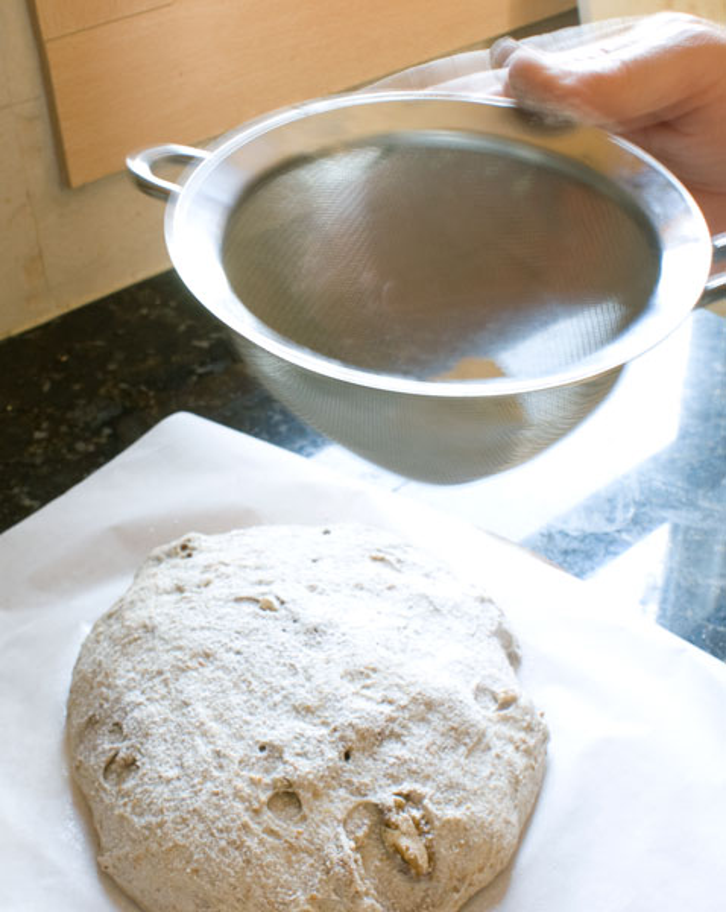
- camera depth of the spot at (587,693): 28.3 inches.
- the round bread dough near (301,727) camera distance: 25.6 inches.
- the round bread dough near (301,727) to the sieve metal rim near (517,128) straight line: 10.2 inches.
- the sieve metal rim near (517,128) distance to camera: 27.0 inches.
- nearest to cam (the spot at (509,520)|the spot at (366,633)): The spot at (366,633).
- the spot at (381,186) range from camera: 27.3 inches.
